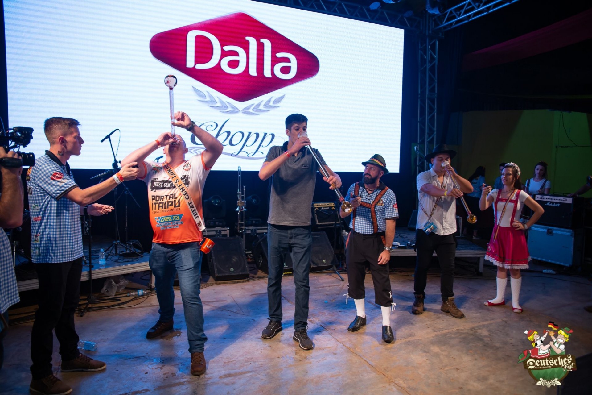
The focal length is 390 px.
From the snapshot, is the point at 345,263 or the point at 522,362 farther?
the point at 345,263

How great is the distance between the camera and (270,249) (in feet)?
11.3

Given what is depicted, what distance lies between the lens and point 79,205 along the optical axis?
2789 millimetres

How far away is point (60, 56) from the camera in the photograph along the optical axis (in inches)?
204

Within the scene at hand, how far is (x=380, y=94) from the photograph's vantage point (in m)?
7.27

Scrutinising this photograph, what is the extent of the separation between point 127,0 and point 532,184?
743 cm

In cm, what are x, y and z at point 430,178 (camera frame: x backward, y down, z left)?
(-425, -21, -145)

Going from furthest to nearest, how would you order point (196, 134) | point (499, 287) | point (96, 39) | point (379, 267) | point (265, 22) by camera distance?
point (265, 22)
point (96, 39)
point (499, 287)
point (379, 267)
point (196, 134)

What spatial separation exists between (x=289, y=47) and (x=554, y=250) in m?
5.51

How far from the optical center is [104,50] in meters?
5.41

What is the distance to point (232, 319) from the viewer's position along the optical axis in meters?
4.03

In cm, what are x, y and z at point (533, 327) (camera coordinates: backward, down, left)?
(-395, 130, -238)

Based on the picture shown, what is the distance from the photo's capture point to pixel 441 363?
3127 millimetres

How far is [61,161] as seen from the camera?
2.66 metres

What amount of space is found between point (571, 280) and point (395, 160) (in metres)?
3.33

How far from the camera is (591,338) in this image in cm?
370

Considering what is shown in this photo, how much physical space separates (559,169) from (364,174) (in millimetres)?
8643

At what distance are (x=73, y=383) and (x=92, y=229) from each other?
12.1ft

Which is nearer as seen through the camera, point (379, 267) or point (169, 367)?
point (169, 367)

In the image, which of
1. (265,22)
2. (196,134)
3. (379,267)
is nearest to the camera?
(196,134)

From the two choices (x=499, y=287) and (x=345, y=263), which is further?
(x=345, y=263)

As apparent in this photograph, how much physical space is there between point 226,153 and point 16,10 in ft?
10.5

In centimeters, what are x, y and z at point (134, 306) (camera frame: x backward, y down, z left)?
(-438, 121, 180)
